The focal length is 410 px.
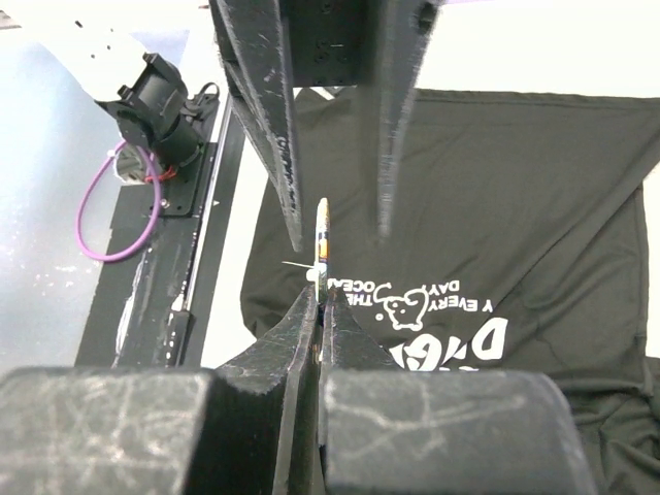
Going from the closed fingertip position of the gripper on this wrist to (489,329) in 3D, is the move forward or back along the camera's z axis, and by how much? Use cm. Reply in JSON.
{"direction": "forward", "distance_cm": 26.1}

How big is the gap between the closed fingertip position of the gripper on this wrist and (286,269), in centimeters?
32.9

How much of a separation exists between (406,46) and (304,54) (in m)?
0.056

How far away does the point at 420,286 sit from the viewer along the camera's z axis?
17.32 inches

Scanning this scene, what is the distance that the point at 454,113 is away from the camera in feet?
1.718

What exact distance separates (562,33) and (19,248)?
2.628 ft

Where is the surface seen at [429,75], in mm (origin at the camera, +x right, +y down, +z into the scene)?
(126, -234, 555)

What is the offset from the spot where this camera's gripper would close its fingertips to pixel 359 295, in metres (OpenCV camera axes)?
(0.029, 0.036, 0.298)

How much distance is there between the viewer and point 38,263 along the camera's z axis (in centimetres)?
53.6

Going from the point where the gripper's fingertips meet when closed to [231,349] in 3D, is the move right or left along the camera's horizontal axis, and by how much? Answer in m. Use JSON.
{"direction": "left", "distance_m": 0.114}

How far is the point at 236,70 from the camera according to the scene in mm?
157

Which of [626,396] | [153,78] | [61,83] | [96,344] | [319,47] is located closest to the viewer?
[319,47]

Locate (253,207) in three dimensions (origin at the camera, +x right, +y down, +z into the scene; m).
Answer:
(-0.109, -0.049, 0.520)

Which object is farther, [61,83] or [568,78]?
[61,83]

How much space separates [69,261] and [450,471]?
0.617 meters

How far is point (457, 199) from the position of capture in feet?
1.566

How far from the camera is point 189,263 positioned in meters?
0.502

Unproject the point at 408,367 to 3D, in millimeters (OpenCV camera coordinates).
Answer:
(67, 116, 386)

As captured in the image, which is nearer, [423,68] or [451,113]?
[451,113]

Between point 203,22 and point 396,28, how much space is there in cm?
66.9

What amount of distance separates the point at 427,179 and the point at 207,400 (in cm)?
48.4

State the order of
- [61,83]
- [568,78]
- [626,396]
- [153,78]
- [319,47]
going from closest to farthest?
[319,47] < [626,396] < [153,78] < [568,78] < [61,83]

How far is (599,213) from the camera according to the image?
1.453 ft

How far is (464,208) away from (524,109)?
0.161 metres

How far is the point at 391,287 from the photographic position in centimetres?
44.3

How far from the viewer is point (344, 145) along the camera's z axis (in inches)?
20.97
